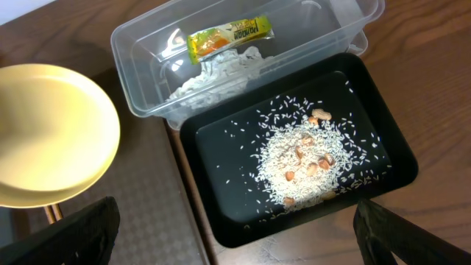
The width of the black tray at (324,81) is 276mm.
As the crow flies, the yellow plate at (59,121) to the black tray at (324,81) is 401mm.
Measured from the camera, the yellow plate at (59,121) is 353mm away.
